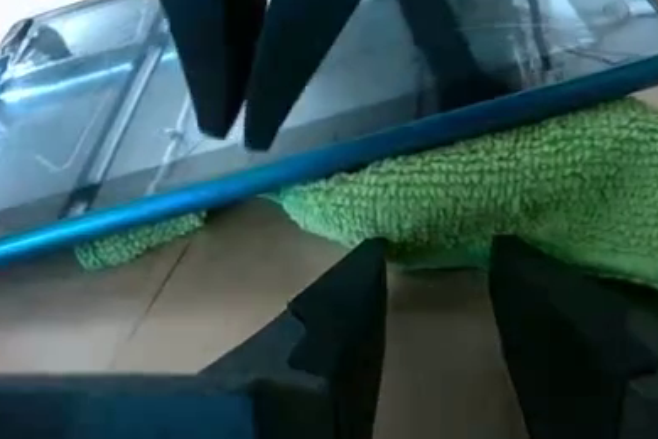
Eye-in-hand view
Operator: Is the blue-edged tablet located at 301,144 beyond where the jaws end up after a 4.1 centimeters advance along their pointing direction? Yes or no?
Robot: no
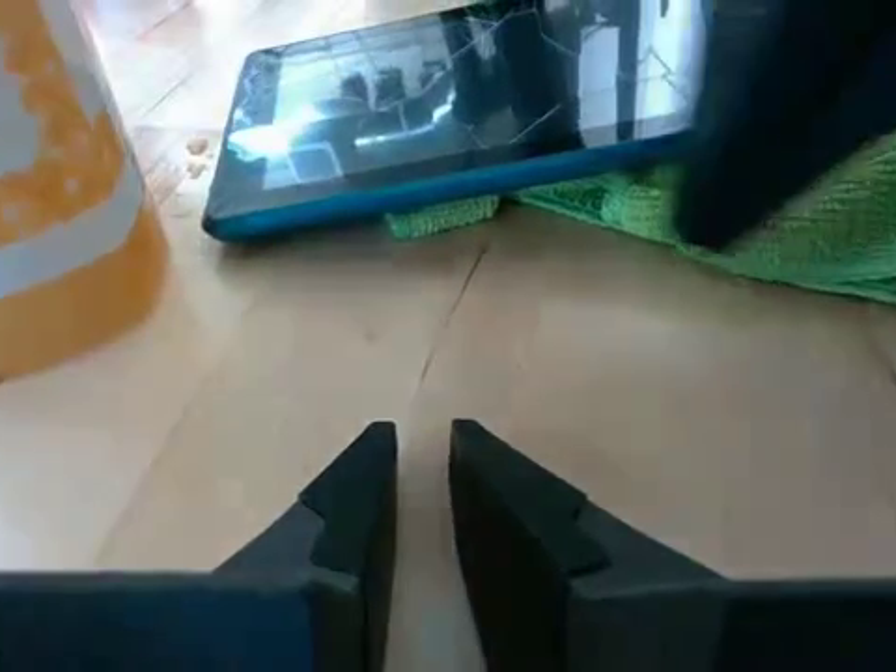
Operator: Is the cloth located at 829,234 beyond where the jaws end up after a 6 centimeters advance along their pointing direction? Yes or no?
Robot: no
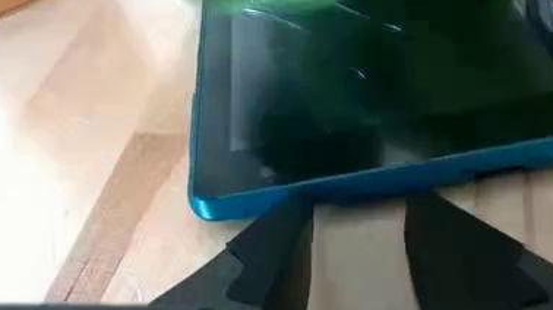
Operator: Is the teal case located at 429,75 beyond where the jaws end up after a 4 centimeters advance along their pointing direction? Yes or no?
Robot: no
